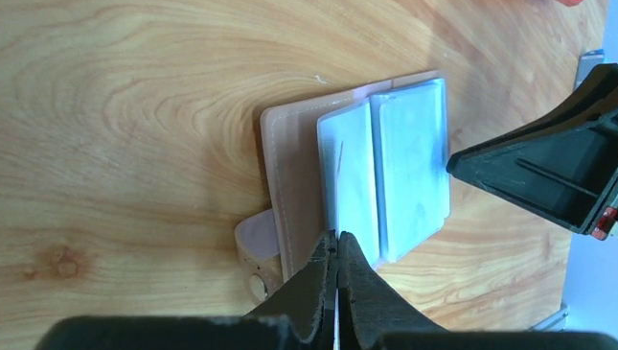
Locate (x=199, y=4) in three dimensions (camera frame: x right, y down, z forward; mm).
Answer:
(-38, -59, 149)

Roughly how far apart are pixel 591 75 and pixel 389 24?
14.1 centimetres

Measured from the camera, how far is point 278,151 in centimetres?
17.5

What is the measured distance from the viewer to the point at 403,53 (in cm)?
24.4

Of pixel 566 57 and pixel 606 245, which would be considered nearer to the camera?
pixel 566 57

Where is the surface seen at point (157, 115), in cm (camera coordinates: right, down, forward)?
(-5.0, -2.0, 14.2)

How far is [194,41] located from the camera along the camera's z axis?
14.9 cm

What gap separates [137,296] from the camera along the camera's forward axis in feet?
0.468

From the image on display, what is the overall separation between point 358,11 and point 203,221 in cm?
13.0

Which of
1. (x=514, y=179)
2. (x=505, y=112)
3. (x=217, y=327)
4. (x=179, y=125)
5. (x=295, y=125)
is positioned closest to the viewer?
(x=217, y=327)

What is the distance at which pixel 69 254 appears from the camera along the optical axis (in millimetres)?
127

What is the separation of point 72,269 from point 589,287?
81.5 cm

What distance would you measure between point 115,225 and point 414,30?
0.650 feet

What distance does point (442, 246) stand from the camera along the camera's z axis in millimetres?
308

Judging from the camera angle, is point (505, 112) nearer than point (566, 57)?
Yes

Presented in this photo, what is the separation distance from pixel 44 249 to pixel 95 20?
68 millimetres

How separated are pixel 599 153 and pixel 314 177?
16.7 cm

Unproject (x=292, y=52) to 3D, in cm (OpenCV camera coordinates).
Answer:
(-0.7, -5.3, 18.2)

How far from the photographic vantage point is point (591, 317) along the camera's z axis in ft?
2.223

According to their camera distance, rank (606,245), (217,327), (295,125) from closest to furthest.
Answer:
(217,327) → (295,125) → (606,245)

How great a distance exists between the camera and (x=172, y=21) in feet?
0.470

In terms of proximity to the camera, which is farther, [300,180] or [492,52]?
[492,52]

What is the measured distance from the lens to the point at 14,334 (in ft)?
0.390
